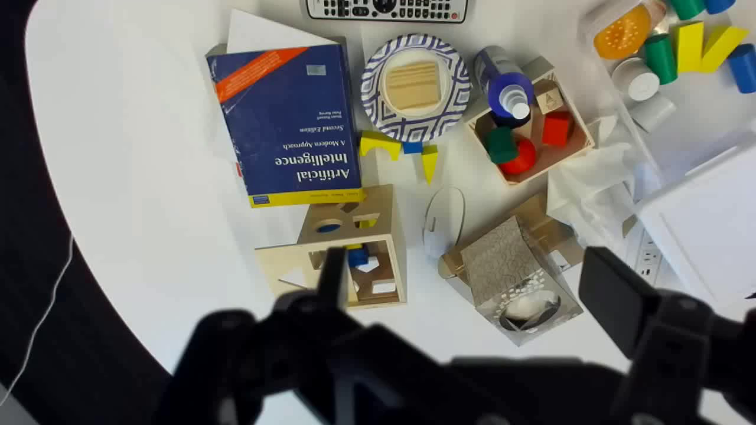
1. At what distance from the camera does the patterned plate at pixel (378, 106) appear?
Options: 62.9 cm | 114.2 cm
62.9 cm
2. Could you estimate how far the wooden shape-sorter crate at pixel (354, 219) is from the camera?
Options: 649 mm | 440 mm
649 mm
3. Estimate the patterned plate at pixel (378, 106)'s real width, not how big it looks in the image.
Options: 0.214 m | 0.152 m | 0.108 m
0.152 m
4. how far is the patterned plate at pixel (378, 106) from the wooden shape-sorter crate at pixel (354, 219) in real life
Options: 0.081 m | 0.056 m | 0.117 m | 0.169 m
0.169 m
